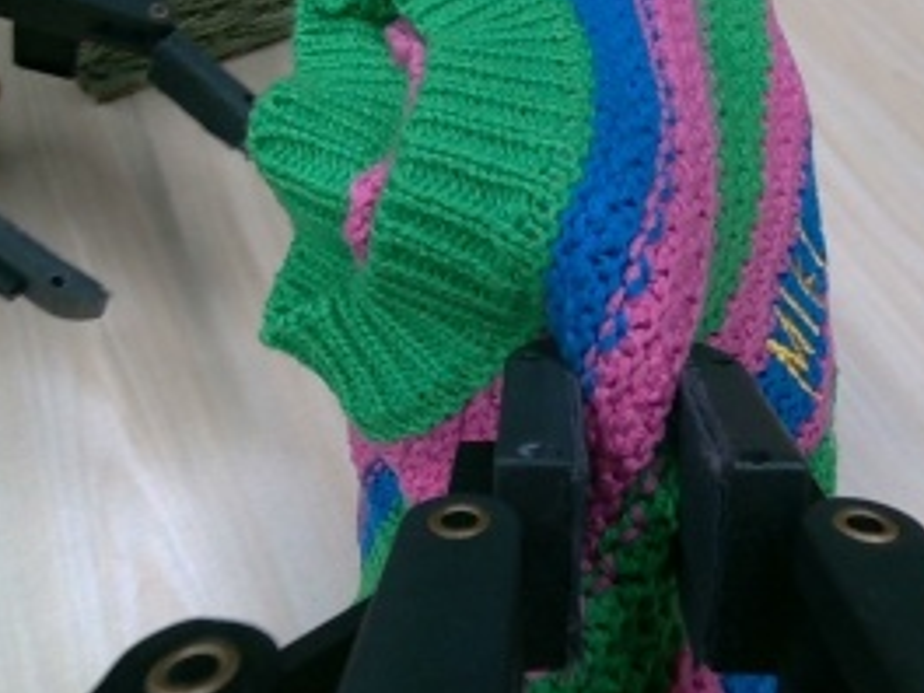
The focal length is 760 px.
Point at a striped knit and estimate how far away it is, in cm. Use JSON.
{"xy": [530, 138], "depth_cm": 10.4}
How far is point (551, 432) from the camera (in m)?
0.079
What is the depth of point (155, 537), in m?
0.244
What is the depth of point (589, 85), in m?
0.109
